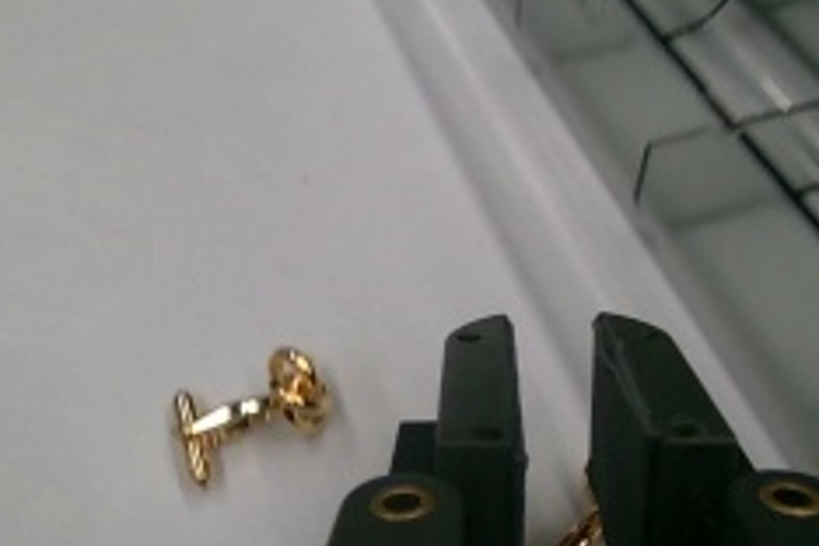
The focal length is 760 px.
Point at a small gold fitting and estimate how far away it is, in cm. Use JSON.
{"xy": [295, 400], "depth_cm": 12.2}
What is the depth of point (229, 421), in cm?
12.4
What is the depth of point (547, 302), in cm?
14.6
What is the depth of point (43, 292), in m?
0.143
